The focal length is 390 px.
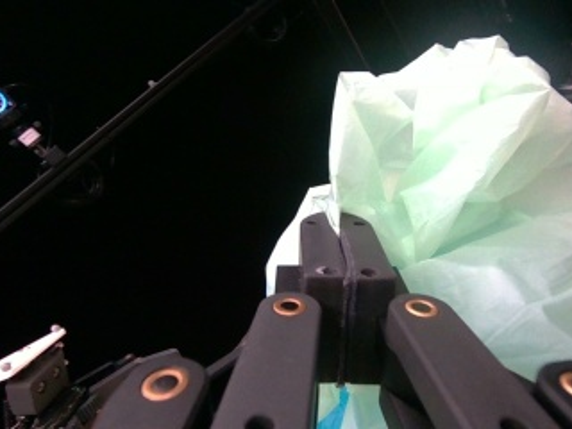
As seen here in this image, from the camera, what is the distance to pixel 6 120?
86.5 centimetres

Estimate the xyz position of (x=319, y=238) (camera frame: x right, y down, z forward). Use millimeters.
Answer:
(8, 6, 96)

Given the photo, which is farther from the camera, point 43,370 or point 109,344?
point 109,344

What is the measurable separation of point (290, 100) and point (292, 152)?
17.5cm

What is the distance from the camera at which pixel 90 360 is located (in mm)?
1032

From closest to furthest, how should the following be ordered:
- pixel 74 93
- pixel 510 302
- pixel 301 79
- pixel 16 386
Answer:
pixel 510 302, pixel 16 386, pixel 74 93, pixel 301 79

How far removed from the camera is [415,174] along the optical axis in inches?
5.44

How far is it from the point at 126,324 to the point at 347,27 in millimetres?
1204

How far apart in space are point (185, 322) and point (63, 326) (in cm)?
32.0

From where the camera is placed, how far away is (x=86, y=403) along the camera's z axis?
32.7 centimetres

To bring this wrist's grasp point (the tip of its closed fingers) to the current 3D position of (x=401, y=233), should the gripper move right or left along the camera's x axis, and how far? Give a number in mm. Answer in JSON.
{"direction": "right", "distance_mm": 30}

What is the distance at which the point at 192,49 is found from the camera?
1101 millimetres

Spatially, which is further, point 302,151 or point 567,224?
point 302,151

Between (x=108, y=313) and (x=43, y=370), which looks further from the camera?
(x=108, y=313)

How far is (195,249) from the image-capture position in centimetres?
117.8

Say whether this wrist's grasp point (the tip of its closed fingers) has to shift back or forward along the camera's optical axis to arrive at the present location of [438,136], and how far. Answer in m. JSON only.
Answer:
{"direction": "forward", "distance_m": 0.023}

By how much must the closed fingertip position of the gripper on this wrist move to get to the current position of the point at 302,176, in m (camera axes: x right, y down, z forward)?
(0.051, -0.143, 1.269)

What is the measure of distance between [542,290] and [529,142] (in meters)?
0.052

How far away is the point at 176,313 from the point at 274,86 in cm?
78.2

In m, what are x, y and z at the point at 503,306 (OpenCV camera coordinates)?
(0.056, 0.024, 0.098)

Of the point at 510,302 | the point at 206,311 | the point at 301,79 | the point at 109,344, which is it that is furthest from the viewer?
the point at 301,79

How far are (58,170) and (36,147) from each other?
6.7 cm

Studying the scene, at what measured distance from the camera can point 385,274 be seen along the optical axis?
0.252 feet

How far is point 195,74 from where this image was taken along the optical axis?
1.123 meters

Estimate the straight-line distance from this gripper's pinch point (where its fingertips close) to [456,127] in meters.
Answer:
0.064

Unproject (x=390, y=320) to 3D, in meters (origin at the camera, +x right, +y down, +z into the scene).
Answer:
(0.019, 0.019, 0.070)

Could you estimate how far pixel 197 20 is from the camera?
1100mm
